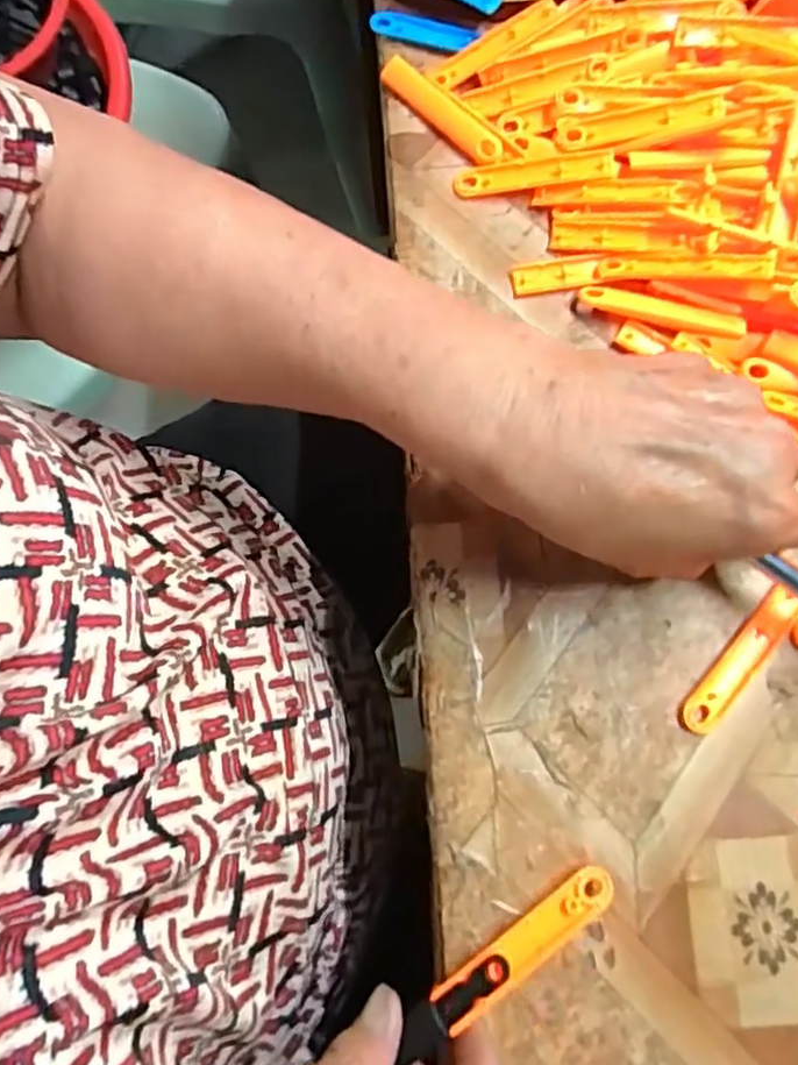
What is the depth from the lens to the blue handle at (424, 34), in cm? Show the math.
Opposite edges: (369, 19), (471, 44)
Real size across the view ≈ 5.4 cm
Apparent size = √((471 - 369)² + (44 - 19)²) = 105 px
Focal length ≈ 730 px
Depth = focal length × real size / apparent size = 730 × 5.4 / 105 = 37.5 cm
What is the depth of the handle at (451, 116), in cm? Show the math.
Opposite edges: (385, 62), (500, 162)
Real size across the view ≈ 7.6 cm
Apparent size = √((500 - 385)² + (162 - 62)²) = 152 px
Depth = focal length × real size / apparent size = 730 × 7.6 / 152 = 36.5 cm
